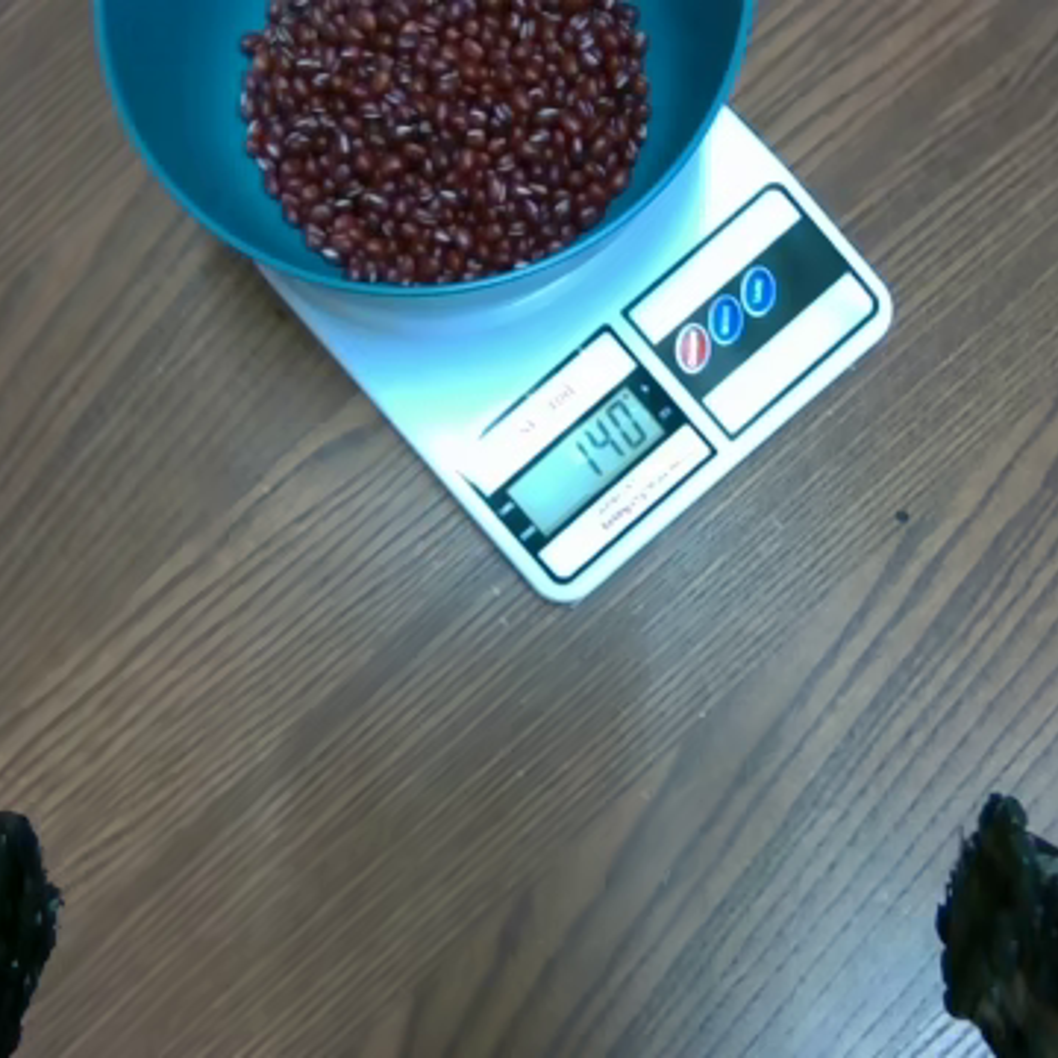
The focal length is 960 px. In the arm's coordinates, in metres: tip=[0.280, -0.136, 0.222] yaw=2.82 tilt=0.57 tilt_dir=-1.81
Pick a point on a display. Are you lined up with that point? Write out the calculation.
Display: pixel (612, 439)
Going straight down, the gripper lands at: (546, 705)
Error right in the image ≈ 0.022 m
Error up in the image ≈ 0.087 m
Image right, in the arm's axes = (cos(yaw), sin(yaw)) = (cos(2.82), sin(2.82)) = (-0.949, 0.316)
Image up, in the arm's axes = (-sin(yaw), cos(yaw)) = (-0.316, -0.949)
Move = error right × image right + error up × image up = 0.022 × (-0.949, 0.316) + 0.087 × (-0.316, -0.949) = (-0.048, -0.076) m
Target = tip + move = (0.280, -0.136) + (-0.048, -0.076) = (0.232, -0.212) m
Distance to move = √((-0.048)² + (-0.076)²) = 0.090 m
Lined up (within 0.02 m)? 0.090 ≥ 0.02, so no
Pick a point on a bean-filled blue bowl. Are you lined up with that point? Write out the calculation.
Bean-filled blue bowl: pixel (174, 60)
Going straight down, the gripper lands at: (546, 705)
Error right in the image ≈ -0.104 m
Error up in the image ≈ 0.183 m
Image right, in the arm's axes = (cos(yaw), sin(yaw)) = (cos(2.82), sin(2.82)) = (-0.949, 0.316)
Image up, in the arm's axes = (-sin(yaw), cos(yaw)) = (-0.316, -0.949)
Move = error right × image right + error up × image up = -0.104 × (-0.949, 0.316) + 0.183 × (-0.316, -0.949) = (0.041, -0.207) m
Target = tip + move = (0.280, -0.136) + (0.041, -0.207) = (0.321, -0.343) m
Distance to move = √(0.041² + (-0.207)²) = 0.211 m
Lined up (within 0.02 m)? 0.211 ≥ 0.02, so no
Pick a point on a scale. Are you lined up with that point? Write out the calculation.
Scale: pixel (586, 383)
Going straight down, the gripper lands at: (546, 705)
Error right in the image ≈ 0.013 m
Error up in the image ≈ 0.106 m
Image right, in the arm's axes = (cos(yaw), sin(yaw)) = (cos(2.82), sin(2.82)) = (-0.949, 0.316)
Image up, in the arm's axes = (-sin(yaw), cos(yaw)) = (-0.316, -0.949)
Move = error right × image right + error up × image up = 0.013 × (-0.949, 0.316) + 0.106 × (-0.316, -0.949) = (-0.046, -0.096) m
Target = tip + move = (0.280, -0.136) + (-0.046, -0.096) = (0.234, -0.232) m
Distance to move = √((-0.046)² + (-0.096)²) = 0.106 m
Lined up (within 0.02 m)? 0.106 ≥ 0.02, so no
